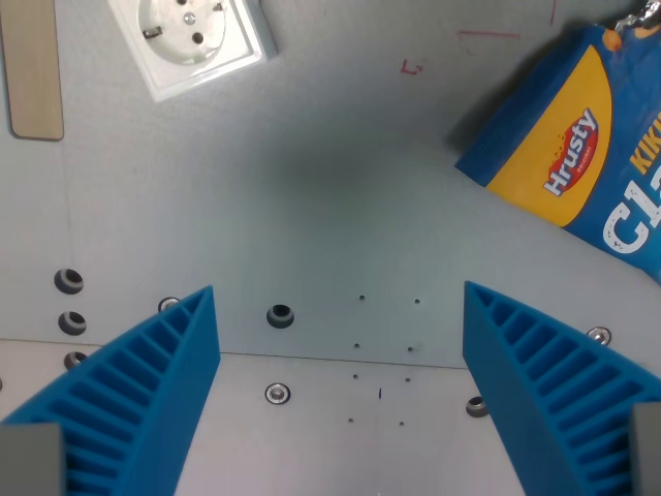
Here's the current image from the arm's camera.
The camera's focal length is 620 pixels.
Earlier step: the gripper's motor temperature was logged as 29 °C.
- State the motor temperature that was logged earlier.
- 29 °C
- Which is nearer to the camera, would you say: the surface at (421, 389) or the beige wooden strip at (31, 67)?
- The beige wooden strip at (31, 67)
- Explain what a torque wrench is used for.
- It is used to tighten a bolt or nut to a specific torque.
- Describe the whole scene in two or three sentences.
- Two blue ribbed gripper fingers reach in from the lower corners over a grey surface with small holes and metal fittings. A white power socket and a flat beige strip are at the upper left, and a blue and yellow snack packet lies at the right. A seam separates the grey area from a paler panel at the bottom.
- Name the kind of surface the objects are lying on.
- A flat grey surface with holes
